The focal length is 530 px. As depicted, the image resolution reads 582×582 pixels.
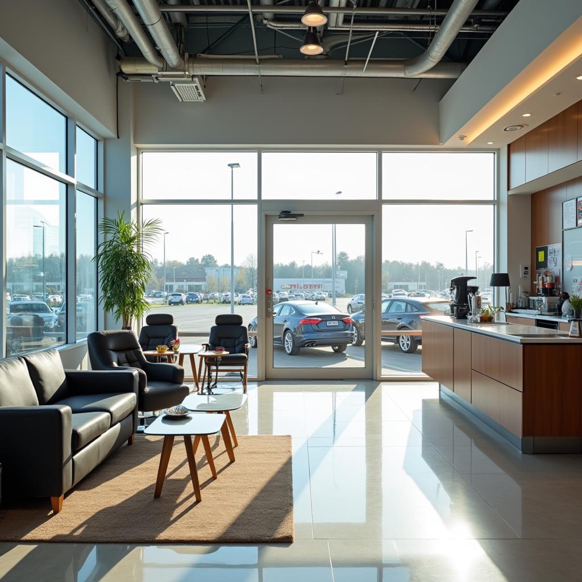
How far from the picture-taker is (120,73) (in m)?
7.35

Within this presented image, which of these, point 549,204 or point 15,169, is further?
point 549,204

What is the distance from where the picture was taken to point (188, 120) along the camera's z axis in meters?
7.91

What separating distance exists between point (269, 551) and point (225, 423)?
146 cm

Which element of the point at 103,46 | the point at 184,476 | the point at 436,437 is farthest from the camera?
the point at 103,46

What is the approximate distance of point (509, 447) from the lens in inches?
185

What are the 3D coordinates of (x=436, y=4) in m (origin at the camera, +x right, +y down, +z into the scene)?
(1.91, -3.76, 6.92)

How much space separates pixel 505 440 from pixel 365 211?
4.27 meters

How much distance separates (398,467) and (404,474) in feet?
0.55

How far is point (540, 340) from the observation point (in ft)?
14.4

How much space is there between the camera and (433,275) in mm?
8266

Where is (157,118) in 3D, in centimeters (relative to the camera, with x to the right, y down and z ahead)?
(-200, -258, 789)

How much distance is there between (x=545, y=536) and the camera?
9.77 feet

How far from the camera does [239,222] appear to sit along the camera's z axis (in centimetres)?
821

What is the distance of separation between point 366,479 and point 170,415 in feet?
4.97

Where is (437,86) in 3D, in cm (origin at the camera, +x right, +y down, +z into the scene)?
(220, -309, 794)

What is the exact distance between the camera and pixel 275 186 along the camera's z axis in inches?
322

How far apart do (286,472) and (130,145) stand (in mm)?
5621

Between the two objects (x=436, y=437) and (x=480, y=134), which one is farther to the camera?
(x=480, y=134)

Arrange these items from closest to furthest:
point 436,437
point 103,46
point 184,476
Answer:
point 184,476 → point 436,437 → point 103,46

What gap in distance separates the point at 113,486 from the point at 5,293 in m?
2.32

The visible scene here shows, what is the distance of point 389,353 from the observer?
8.22 m

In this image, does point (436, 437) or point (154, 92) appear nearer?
point (436, 437)
